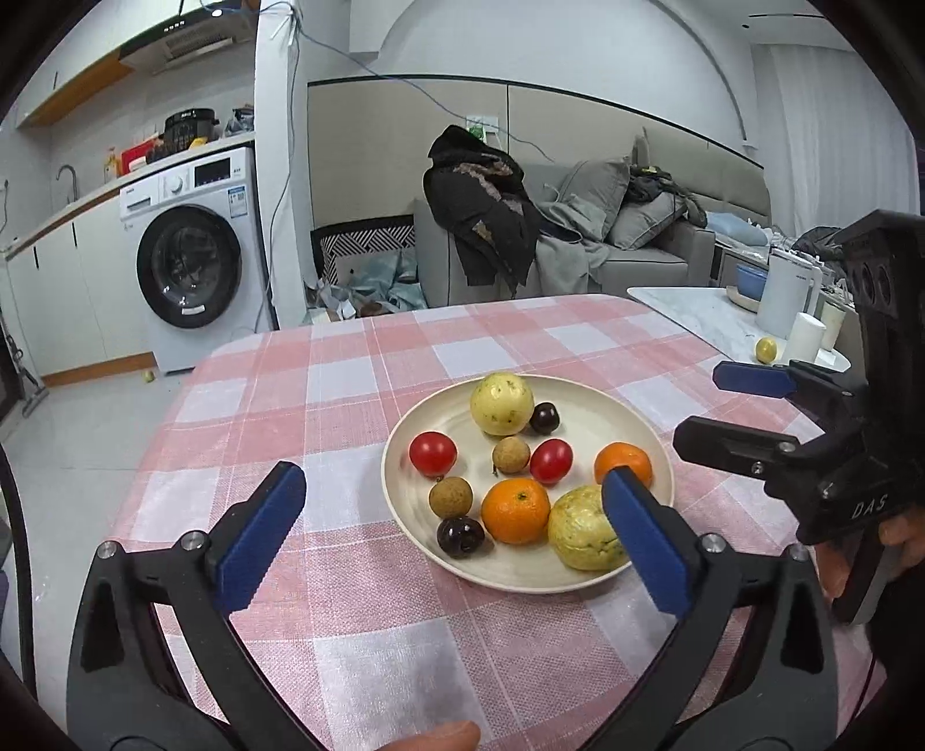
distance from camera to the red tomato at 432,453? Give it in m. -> 0.23 m.
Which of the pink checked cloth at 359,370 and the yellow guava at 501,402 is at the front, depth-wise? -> The yellow guava.
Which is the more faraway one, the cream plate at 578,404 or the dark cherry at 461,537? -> The cream plate.
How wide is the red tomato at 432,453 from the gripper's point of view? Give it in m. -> 0.03 m.
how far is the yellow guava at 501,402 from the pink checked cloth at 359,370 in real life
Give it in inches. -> 7 in.
